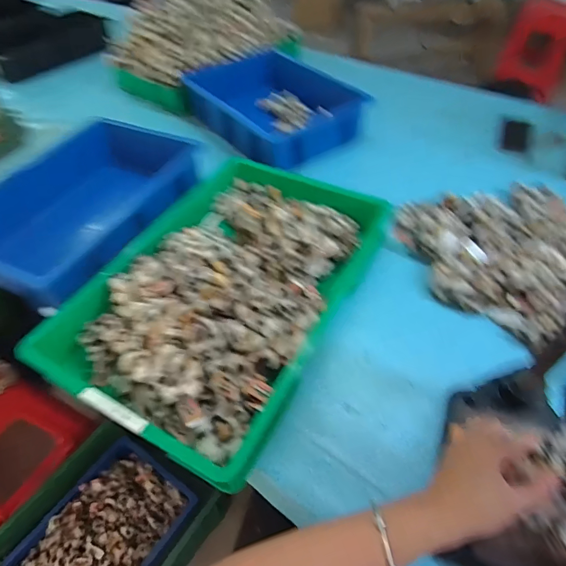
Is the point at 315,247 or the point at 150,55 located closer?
the point at 315,247

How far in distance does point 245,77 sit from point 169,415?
98.4cm

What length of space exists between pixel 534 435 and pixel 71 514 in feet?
3.72

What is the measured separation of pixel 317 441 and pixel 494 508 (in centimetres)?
21.9

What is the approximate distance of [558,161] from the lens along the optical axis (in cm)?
94.1

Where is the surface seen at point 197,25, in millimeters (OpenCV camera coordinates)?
(-240, -727, 1124)

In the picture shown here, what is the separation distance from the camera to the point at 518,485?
39.6 centimetres

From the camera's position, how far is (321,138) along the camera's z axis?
3.015ft

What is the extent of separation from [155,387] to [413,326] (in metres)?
0.41

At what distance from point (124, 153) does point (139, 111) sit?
1.191 feet

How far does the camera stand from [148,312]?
1.899ft

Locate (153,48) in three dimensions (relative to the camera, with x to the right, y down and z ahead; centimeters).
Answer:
(-35.4, -63.9, 108.6)

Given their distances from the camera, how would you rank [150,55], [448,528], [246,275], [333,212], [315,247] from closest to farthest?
1. [448,528]
2. [246,275]
3. [315,247]
4. [333,212]
5. [150,55]

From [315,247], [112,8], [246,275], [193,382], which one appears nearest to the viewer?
[193,382]

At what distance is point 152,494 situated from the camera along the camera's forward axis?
1091 millimetres

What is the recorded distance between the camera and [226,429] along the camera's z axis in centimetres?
52.2

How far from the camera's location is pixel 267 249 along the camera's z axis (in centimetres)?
69.3

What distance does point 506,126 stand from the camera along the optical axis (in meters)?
1.05

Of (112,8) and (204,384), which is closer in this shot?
(204,384)

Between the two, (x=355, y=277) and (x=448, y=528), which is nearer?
(x=448, y=528)

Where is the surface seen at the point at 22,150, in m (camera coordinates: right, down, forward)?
(-0.694, -0.353, 1.060)

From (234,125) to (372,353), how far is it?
0.66 meters

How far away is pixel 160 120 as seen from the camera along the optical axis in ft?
3.67
